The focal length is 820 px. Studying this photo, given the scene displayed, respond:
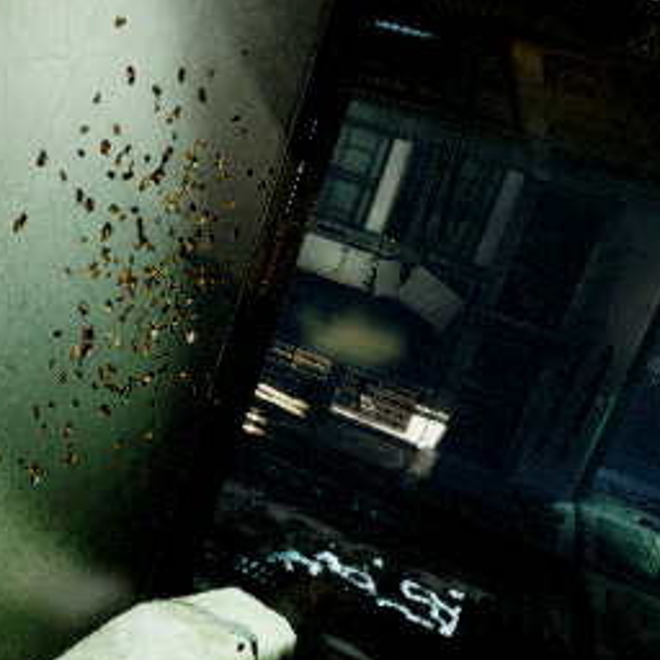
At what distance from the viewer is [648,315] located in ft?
41.8

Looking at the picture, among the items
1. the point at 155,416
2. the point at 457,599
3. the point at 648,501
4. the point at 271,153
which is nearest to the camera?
the point at 155,416

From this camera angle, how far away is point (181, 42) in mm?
1919

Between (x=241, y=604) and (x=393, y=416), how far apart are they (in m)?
11.8

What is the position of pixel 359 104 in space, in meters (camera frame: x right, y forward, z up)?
(0.31, 11.30, 2.82)

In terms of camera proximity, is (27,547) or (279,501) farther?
(279,501)

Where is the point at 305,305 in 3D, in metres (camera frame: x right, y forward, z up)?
(-0.47, 13.95, 0.33)

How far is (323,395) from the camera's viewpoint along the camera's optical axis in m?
13.9

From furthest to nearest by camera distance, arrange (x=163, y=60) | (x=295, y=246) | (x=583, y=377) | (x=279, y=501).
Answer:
1. (x=583, y=377)
2. (x=279, y=501)
3. (x=295, y=246)
4. (x=163, y=60)

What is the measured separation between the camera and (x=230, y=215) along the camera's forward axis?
8.17 ft

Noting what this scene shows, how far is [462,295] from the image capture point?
43.6 ft

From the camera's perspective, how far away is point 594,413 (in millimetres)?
12915

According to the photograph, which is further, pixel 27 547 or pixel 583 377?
pixel 583 377

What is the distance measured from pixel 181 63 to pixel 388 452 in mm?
10754

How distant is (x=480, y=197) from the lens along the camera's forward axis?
13291 mm

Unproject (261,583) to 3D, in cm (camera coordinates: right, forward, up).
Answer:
(-54, 623, -200)

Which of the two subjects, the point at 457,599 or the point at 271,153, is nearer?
the point at 271,153

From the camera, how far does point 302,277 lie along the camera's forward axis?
46.0ft

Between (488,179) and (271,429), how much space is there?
5141mm

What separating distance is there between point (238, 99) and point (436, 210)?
11376 mm

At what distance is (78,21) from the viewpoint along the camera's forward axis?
1547 mm

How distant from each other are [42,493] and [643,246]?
12062mm

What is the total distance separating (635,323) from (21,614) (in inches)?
471
